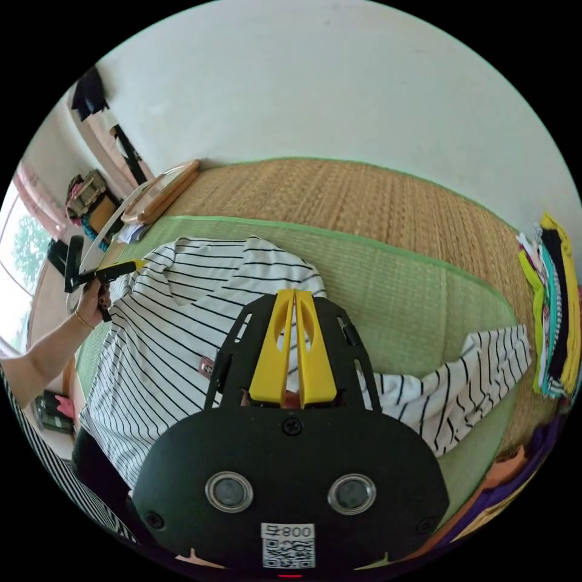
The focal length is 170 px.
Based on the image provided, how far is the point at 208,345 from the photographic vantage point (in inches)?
9.91

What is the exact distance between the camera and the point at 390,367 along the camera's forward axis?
0.196 m

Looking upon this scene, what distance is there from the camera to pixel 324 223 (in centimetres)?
31.3

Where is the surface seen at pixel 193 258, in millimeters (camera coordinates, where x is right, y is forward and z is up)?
(-231, 344, 85)

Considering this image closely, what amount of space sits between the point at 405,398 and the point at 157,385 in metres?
0.414

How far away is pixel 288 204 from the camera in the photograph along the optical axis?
1.167ft

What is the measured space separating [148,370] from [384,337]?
0.434m

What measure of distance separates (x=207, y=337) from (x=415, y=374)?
0.320 meters

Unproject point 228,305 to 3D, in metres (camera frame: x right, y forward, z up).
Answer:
(-0.111, 0.276, -0.015)

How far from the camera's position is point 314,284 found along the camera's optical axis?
251 mm

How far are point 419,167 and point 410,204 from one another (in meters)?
0.162

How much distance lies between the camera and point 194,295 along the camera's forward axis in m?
0.304

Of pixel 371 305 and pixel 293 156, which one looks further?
pixel 293 156

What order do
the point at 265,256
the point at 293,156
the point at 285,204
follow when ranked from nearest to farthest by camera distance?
the point at 265,256 < the point at 285,204 < the point at 293,156

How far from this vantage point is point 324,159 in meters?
0.412

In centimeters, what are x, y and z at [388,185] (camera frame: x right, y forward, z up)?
(22.8, 32.6, 26.9)

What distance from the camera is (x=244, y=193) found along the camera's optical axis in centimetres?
41.5

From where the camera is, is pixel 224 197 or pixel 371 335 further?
pixel 224 197

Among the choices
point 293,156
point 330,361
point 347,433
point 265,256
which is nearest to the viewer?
point 347,433

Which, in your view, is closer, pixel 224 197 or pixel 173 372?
pixel 173 372

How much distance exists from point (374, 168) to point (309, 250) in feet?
1.109

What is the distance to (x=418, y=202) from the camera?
0.293 m

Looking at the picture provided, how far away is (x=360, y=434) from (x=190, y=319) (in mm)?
320
